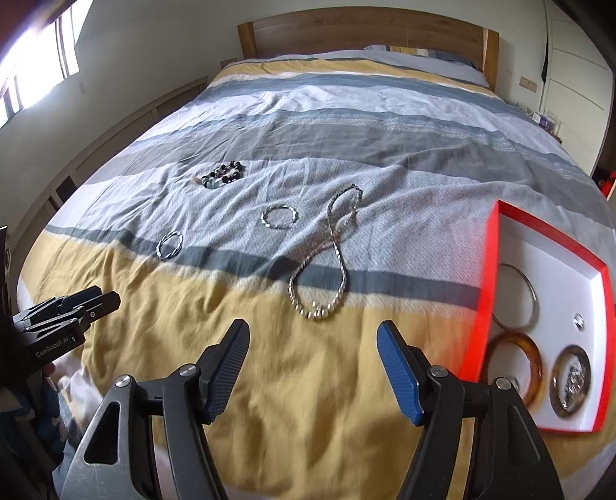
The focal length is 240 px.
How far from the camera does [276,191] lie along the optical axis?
285 mm

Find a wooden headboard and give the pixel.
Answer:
[366,34]

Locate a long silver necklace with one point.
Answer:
(327, 265)

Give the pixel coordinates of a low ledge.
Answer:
[115, 127]

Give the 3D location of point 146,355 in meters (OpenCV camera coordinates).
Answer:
(-0.150, 0.084, 0.161)

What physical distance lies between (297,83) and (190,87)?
1.329 meters

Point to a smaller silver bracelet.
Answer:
[278, 217]

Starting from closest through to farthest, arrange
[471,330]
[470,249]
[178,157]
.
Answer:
[471,330]
[470,249]
[178,157]

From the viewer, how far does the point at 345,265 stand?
21.1cm

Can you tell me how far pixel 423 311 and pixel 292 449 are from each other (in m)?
0.142

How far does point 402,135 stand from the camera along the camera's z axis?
1.184ft

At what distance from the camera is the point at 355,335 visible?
170mm

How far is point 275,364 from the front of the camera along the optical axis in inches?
6.38

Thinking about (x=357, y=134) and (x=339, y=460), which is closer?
(x=339, y=460)

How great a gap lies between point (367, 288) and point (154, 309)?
0.207 metres

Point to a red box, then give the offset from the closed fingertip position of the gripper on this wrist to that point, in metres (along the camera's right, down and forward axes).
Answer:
(482, 296), offset (0.144, -0.007, 0.036)

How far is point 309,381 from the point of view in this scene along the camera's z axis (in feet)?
0.497

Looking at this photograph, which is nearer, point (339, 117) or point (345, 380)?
point (345, 380)

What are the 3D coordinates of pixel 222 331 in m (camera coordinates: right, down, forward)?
(-0.075, 0.057, 0.180)

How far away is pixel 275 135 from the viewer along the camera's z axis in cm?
39.4

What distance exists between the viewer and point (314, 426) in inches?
5.08

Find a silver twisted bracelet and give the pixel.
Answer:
(169,245)
